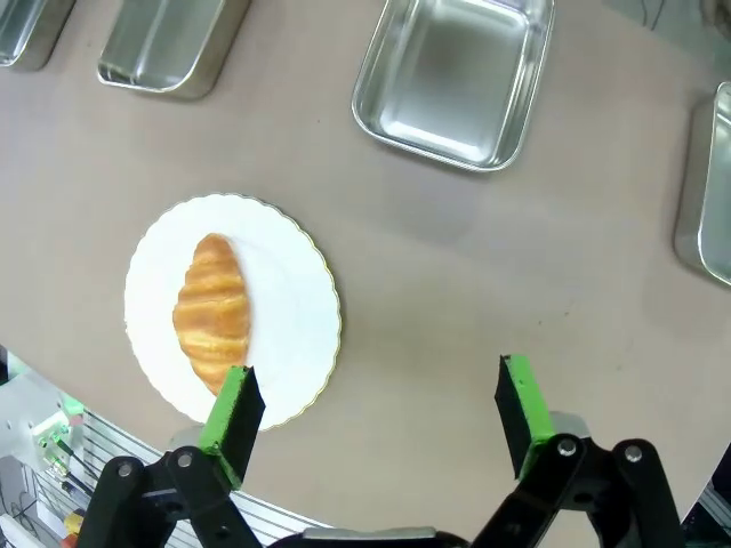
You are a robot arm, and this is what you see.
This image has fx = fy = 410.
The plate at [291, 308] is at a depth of 34.1 cm.
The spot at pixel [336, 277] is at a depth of 34.5 cm.
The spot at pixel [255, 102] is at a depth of 33.7 cm.
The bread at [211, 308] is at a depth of 32.9 cm.
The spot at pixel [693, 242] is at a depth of 27.0 cm.
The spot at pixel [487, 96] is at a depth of 31.1 cm.
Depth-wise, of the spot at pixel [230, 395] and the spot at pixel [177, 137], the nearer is the spot at pixel [230, 395].
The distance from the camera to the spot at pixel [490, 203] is 32.3 cm.
